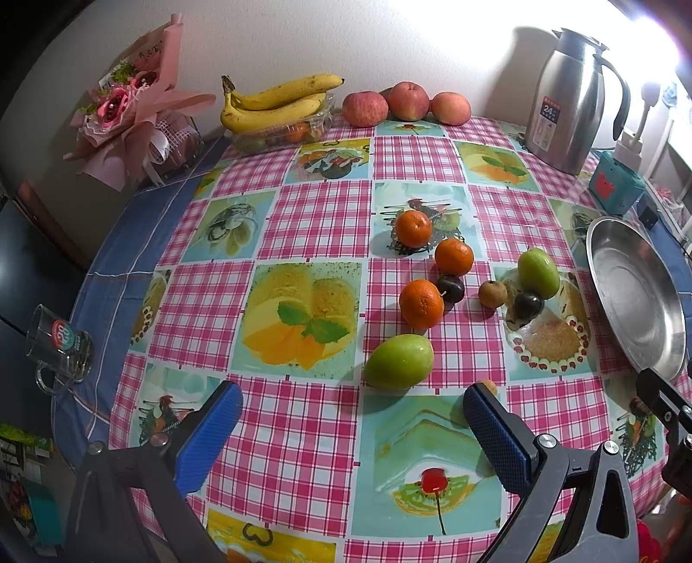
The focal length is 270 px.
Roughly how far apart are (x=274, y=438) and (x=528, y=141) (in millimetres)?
560

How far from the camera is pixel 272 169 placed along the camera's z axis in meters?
0.35

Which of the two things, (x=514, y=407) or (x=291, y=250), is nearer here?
(x=514, y=407)

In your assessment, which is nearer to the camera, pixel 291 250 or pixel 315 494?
pixel 315 494

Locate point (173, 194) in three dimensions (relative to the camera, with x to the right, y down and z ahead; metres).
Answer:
(-0.326, -0.204, 0.379)

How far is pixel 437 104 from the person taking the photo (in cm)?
34.5

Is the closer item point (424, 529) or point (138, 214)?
point (424, 529)

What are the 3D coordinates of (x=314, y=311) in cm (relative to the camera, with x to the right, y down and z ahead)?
(-3.2, 0.6, 23.7)

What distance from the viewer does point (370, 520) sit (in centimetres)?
14.5

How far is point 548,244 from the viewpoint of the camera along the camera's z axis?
240 mm

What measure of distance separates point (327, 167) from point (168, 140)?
29.7cm

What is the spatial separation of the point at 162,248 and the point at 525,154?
1.955 ft

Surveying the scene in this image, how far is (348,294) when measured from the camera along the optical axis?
0.24m

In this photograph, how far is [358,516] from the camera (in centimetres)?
14.8

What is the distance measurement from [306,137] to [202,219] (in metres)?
0.21

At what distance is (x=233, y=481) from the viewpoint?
165 mm

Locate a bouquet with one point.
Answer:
(130, 108)

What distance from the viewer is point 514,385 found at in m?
0.18
